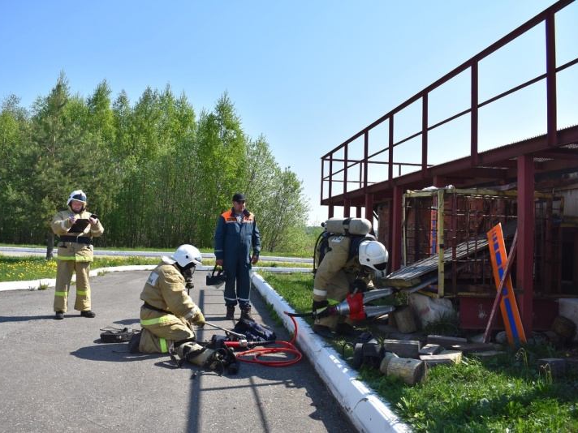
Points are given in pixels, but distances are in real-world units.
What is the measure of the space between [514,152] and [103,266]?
41.1 feet

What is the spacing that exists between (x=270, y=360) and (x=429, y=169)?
15.6 ft

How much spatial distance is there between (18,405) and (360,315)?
12.8ft

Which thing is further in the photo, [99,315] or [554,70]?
[99,315]

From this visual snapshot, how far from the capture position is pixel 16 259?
1657 cm

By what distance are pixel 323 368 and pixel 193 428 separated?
186 centimetres

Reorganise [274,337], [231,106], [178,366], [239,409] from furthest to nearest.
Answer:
[231,106] → [274,337] → [178,366] → [239,409]

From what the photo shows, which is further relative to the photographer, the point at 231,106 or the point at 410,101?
the point at 231,106

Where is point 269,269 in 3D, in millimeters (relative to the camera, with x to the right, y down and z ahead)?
(-667, 1850, 16722)

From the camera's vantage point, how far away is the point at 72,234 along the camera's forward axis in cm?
745

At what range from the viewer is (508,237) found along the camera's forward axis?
6.94 metres

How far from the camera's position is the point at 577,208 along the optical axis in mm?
6818

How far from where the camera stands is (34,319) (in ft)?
23.2

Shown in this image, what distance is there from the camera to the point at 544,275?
6785 mm

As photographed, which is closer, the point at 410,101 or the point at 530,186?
the point at 530,186

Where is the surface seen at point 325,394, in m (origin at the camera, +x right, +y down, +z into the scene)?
(0.34, 1.67, 4.52)

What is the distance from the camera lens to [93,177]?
736 inches

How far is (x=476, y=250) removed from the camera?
6766mm

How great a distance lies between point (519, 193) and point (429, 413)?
357cm

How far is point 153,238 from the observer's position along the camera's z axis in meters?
38.7

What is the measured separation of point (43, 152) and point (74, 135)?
66.9 inches

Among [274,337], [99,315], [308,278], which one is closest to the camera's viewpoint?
[274,337]

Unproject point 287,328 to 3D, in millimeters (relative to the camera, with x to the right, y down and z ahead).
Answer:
(-20, 1711, 7323)
